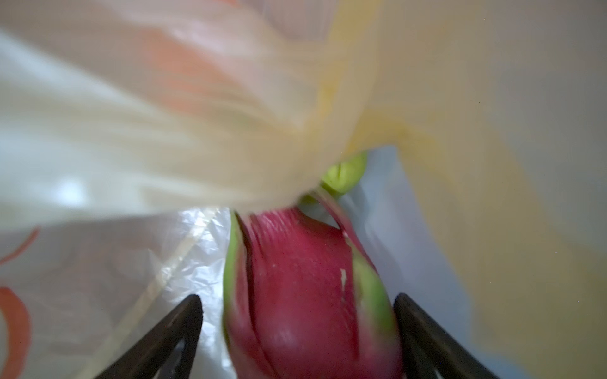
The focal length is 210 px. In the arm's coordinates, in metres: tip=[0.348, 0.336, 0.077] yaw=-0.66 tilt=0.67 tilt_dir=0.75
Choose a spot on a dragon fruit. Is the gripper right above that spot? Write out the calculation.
Dragon fruit: at (296, 278)
Going straight down, the gripper lands at: (298, 306)
Gap right in the picture ~ -0.003 m
Gap up in the picture ~ 0.013 m
Picture right, in the arm's axes = (cos(yaw), sin(yaw)) = (cos(-0.66), sin(-0.66)) = (0.790, -0.613)
Picture up, in the arm's axes = (-sin(yaw), cos(yaw)) = (0.613, 0.790)
Move = gap right * picture right + gap up * picture up = -0.003 * (0.790, -0.613) + 0.013 * (0.613, 0.790) = (0.006, 0.012) m
New position = tip + move = (0.348, 0.336) + (0.006, 0.012) = (0.354, 0.348) m
Distance to move = sqrt(0.006**2 + 0.012**2) = 0.013 m
Lined up (within 0.02 m)? 0.013 < 0.02, so yes
